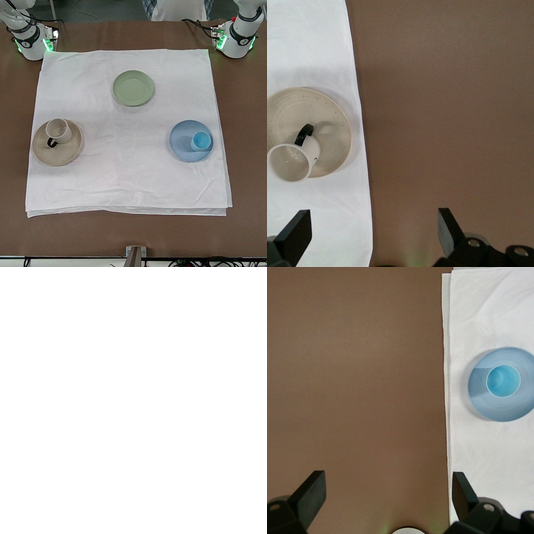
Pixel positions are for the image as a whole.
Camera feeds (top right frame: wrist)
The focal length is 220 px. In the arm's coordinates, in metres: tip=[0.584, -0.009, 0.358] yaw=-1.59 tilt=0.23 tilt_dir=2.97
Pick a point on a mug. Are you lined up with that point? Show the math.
Mug: at (292, 162)
Where the gripper would land: (388, 107)
Gap right in the image: about -0.243 m
Gap up in the image: about -0.138 m
Image right, in the arm's axes = (cos(yaw), sin(yaw)) = (cos(-1.59), sin(-1.59)) = (-0.019, -1.000)
Image up, in the arm's axes = (-sin(yaw), cos(yaw)) = (1.000, -0.019)
Move = gap right * image right + gap up * image up = -0.243 * (-0.019, -1.000) + (-0.138) * (1.000, -0.019) = (-0.133, 0.246) m
Goal = tip + move = (0.584, -0.009) + (-0.133, 0.246) = (0.451, 0.237) m
Length of the move = sqrt((-0.133)^2 + 0.246^2) = 0.280 m
Lined up (within 0.02 m)? 0.280 >= 0.02, so no
